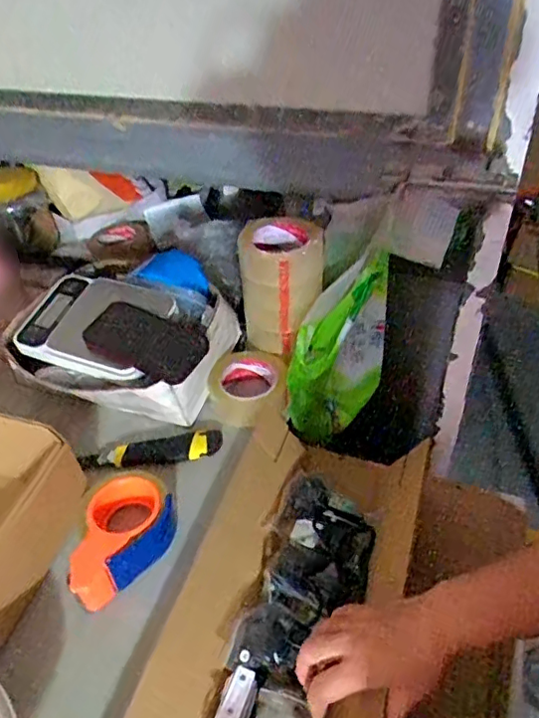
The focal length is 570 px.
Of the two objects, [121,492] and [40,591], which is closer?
[40,591]

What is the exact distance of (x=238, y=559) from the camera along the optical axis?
26.58 inches

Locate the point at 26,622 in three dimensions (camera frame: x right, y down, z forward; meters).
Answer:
(-0.240, 0.260, 0.561)

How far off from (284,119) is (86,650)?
0.640 metres

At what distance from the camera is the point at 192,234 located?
1.095 m

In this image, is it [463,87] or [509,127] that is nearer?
[463,87]

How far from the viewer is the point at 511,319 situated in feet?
2.558

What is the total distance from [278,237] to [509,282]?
0.323 meters

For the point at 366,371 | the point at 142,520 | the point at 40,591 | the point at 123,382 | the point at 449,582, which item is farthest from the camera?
the point at 366,371

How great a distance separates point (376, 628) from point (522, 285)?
0.506 metres

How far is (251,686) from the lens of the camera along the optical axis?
1.843 ft

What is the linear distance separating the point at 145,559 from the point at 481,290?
0.541 m

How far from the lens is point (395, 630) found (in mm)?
495

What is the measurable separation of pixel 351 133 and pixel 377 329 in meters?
0.320

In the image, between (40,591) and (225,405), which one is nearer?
(40,591)

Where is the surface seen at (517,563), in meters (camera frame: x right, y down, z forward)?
(0.210, 0.173, 0.481)

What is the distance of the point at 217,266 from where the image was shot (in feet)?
3.643

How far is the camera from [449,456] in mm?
983

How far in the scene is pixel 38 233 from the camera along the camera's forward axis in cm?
124.9

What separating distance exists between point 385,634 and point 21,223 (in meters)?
1.109

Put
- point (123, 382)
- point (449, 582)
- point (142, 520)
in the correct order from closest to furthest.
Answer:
point (449, 582), point (142, 520), point (123, 382)

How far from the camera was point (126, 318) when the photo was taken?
81.1 cm

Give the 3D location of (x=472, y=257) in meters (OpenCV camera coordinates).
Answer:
(0.257, -0.129, 0.720)
